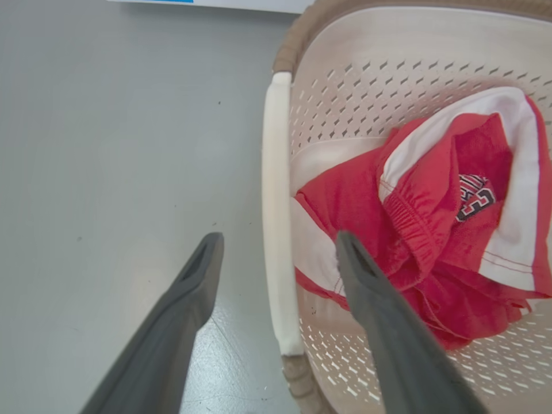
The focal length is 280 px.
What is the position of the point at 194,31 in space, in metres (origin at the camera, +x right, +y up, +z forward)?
(-0.087, 0.187, 0.291)

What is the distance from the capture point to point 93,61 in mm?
282

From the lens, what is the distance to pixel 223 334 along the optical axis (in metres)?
0.255

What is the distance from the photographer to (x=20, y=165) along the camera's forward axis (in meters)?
0.264

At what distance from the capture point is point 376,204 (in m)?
0.199

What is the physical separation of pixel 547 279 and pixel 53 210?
0.401m

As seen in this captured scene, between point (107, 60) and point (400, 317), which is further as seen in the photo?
point (107, 60)

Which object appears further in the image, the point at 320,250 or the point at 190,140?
the point at 190,140

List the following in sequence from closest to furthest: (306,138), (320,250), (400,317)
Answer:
(400,317), (320,250), (306,138)

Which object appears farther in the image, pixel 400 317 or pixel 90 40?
pixel 90 40

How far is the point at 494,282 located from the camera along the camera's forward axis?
0.630 ft

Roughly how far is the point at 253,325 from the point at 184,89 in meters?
0.241

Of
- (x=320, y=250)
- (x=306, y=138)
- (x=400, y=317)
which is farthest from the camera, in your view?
(x=306, y=138)

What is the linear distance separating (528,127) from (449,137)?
73 mm

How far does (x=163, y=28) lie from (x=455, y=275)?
0.357 meters

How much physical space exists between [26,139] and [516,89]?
16.68 inches

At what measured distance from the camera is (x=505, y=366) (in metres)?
0.195

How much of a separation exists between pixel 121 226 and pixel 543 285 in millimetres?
334

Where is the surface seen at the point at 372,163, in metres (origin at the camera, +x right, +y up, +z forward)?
(0.072, 0.032, 0.207)

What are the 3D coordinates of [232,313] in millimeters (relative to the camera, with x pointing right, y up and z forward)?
(-40, -97, 259)

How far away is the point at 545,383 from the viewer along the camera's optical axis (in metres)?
0.173

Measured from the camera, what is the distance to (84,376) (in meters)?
0.242

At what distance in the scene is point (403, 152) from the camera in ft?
0.632
